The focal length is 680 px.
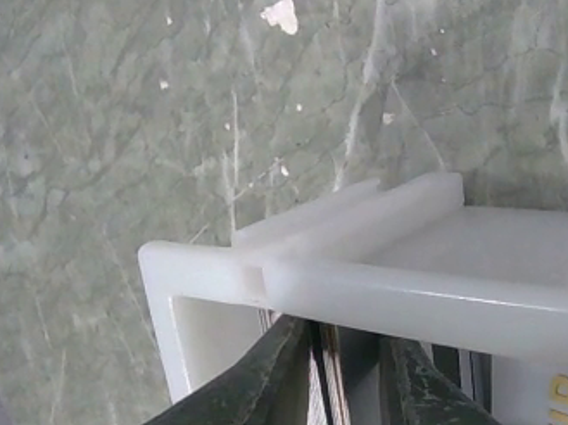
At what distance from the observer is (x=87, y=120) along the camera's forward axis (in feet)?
0.96

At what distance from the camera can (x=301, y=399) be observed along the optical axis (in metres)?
0.12

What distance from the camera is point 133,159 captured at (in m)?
0.28

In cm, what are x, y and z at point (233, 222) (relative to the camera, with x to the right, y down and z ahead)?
(-1.7, 0.4, 25.0)

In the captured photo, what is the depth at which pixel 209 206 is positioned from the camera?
256 mm

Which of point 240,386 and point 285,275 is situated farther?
point 285,275

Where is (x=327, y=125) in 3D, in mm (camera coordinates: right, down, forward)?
(14, -26, 208)

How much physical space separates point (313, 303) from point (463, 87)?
80 mm

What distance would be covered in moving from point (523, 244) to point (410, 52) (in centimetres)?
6.6

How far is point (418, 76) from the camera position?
0.596 feet

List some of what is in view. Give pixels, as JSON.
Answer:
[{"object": "tray", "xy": [515, 285]}]

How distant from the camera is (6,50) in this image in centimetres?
32.0

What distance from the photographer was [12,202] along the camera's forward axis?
14.07 inches

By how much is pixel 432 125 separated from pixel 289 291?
7.7 centimetres

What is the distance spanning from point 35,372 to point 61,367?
0.03 metres

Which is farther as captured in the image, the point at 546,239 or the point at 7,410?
the point at 7,410

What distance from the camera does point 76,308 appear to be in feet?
1.13
